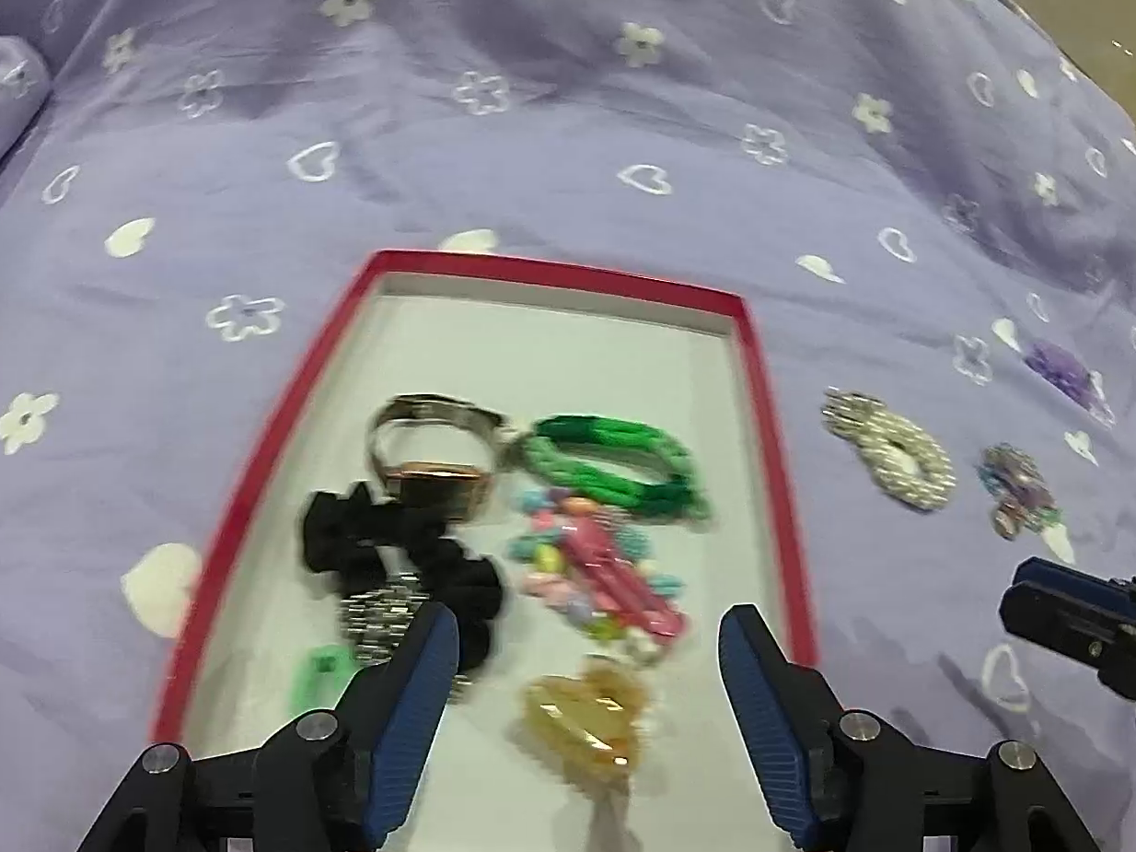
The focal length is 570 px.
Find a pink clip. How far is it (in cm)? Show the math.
Pixel: (591, 549)
Edges: (565, 523), (670, 639)
Apparent span = √((670 − 565)² + (639 − 523)²) = 156 px
Physical span ≈ 5.8 cm
Depth = focal length × physical span / apparent span = 570 × 5.8 / 156 = 21.2 cm
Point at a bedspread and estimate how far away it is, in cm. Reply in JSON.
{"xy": [703, 75], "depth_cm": 39.8}
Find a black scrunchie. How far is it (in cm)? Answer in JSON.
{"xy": [345, 532], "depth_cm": 19.1}
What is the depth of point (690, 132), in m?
0.409
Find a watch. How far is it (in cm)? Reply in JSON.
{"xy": [442, 486], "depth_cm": 21.2}
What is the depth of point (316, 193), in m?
0.316
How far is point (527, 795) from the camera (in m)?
0.162
